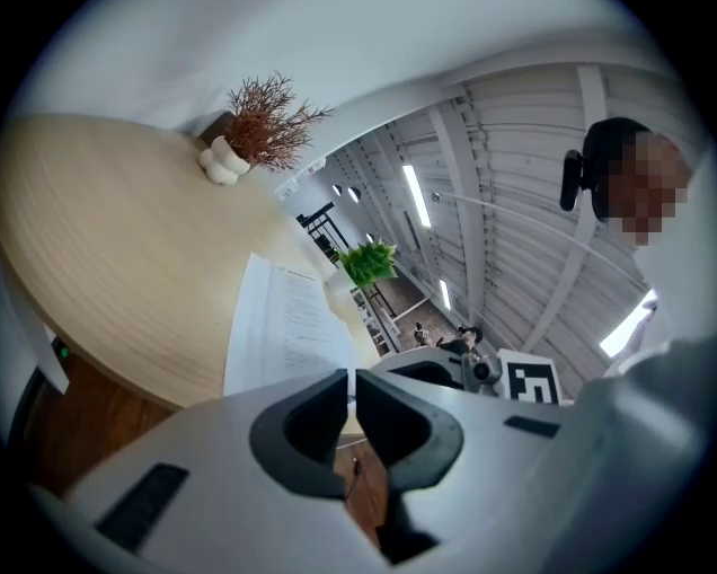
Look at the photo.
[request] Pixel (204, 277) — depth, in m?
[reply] About 0.16 meters from the camera.
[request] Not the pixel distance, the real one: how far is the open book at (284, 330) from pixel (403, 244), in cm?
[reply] Approximately 488 centimeters.
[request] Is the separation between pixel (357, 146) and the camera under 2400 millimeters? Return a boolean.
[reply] false
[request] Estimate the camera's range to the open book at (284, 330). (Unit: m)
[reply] I'd say 0.22 meters.
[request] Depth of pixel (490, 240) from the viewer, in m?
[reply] Depth: 2.36 meters.
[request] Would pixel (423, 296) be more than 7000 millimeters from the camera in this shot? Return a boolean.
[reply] false
